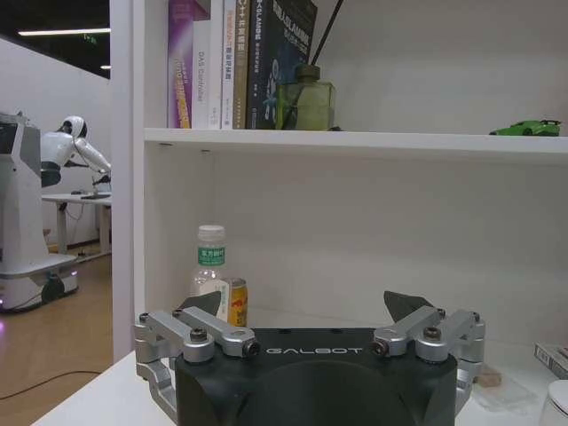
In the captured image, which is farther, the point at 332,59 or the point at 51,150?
the point at 51,150

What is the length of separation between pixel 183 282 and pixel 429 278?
0.465 metres

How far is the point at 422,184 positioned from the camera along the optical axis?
0.648 m

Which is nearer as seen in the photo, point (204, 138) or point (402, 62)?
point (204, 138)

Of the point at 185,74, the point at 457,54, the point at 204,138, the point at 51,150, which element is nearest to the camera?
the point at 204,138

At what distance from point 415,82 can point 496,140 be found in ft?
0.918

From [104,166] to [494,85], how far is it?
116.83 inches

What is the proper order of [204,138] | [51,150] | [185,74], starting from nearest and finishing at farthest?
[204,138]
[185,74]
[51,150]

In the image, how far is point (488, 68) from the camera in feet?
1.974

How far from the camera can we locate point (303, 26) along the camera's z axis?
0.622 meters

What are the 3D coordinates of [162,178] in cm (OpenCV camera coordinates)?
(-19.6, -6.2, 56.1)

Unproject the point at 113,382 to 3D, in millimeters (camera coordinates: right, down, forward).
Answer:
(-232, 224, 467)

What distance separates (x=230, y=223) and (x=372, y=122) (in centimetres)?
35.4

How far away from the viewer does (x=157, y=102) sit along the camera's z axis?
533 millimetres

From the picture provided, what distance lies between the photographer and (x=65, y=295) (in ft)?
9.074

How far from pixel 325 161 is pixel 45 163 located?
2726 millimetres

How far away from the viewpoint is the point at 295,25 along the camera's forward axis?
1.965ft

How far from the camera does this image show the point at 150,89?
0.514 metres

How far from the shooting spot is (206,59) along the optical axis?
53.3 cm

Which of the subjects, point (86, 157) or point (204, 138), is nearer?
point (204, 138)

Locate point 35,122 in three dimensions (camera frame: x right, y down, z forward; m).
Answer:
(-2.693, -1.018, 3.735)

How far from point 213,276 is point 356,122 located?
0.390 metres

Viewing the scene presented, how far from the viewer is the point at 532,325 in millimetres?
629
